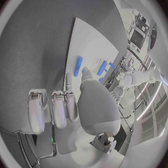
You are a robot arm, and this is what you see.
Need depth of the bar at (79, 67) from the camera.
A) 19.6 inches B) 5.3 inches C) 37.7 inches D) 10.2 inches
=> B) 5.3 inches
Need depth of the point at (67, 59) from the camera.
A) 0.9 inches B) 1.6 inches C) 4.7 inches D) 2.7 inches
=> C) 4.7 inches
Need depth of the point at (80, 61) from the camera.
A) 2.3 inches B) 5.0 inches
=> B) 5.0 inches
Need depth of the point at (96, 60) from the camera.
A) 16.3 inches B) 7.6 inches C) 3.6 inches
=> B) 7.6 inches
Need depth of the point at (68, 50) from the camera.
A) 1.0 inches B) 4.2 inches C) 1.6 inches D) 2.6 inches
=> B) 4.2 inches
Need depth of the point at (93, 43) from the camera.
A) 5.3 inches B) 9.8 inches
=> A) 5.3 inches
